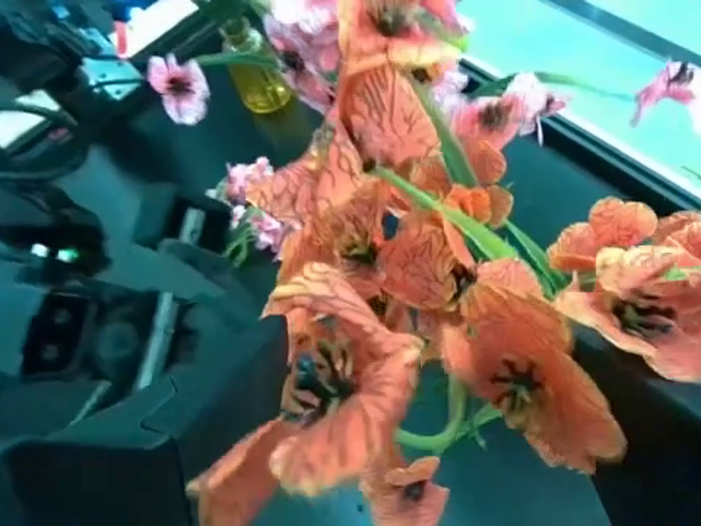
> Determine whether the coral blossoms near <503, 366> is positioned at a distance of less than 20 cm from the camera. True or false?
true
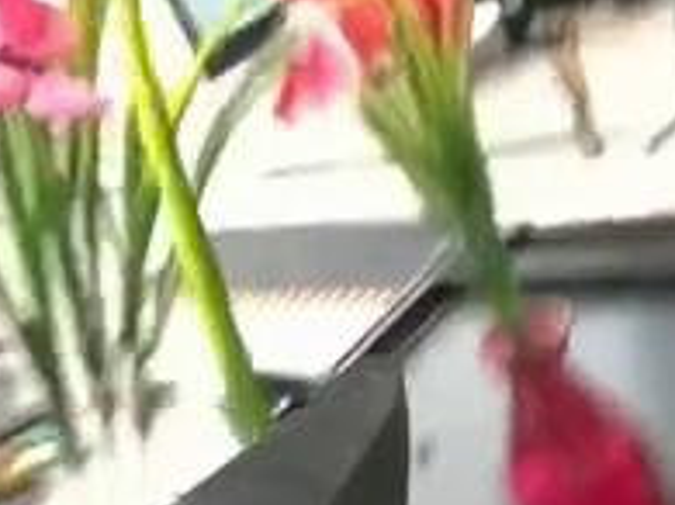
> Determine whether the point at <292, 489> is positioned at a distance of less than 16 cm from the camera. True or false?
true
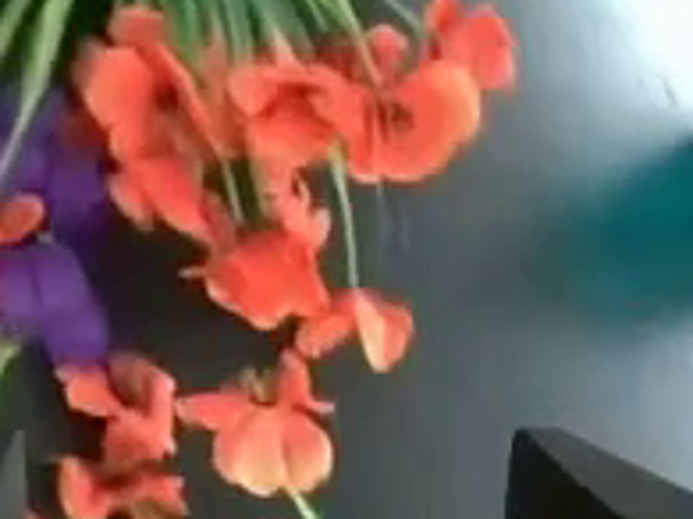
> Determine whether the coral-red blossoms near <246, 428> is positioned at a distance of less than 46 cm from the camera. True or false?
true
